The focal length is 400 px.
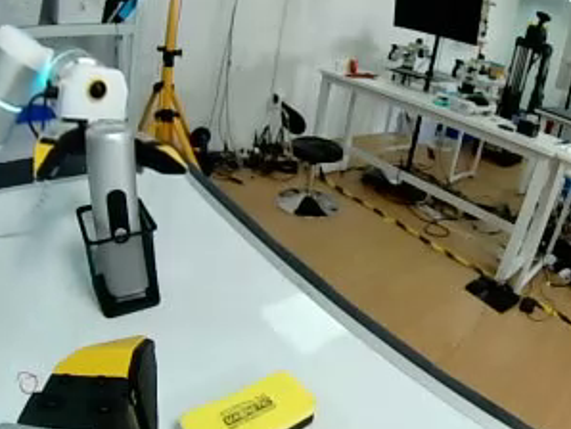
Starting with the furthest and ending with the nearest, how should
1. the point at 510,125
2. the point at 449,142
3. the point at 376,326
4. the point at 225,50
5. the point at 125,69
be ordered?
1. the point at 449,142
2. the point at 225,50
3. the point at 125,69
4. the point at 510,125
5. the point at 376,326

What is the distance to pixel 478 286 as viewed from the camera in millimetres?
1786

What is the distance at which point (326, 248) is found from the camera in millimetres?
2077

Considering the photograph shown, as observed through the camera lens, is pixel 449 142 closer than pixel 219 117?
No

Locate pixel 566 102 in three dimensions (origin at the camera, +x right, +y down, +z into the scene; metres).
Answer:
(3.898, -1.550, 4.518)

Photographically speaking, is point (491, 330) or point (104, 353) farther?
point (491, 330)

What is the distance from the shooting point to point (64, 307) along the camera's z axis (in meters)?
0.406

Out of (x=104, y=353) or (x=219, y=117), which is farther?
(x=219, y=117)

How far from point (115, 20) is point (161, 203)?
5.038ft

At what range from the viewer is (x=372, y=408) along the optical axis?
0.334 metres

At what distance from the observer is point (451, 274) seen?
189.6 cm

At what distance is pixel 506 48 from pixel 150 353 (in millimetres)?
6285

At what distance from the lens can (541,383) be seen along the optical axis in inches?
48.39

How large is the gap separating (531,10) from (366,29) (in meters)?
3.324

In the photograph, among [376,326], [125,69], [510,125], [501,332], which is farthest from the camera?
[125,69]

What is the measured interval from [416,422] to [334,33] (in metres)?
3.234

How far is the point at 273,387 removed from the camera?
32.4cm

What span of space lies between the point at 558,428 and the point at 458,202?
1496 mm

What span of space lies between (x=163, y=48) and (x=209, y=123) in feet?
3.264

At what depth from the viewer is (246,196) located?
2.508 meters

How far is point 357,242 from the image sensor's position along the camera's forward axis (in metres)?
2.132

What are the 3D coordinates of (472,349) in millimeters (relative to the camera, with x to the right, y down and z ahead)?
(715, 563, 1432)

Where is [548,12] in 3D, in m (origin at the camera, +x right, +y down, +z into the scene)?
(3.620, -2.875, 4.291)
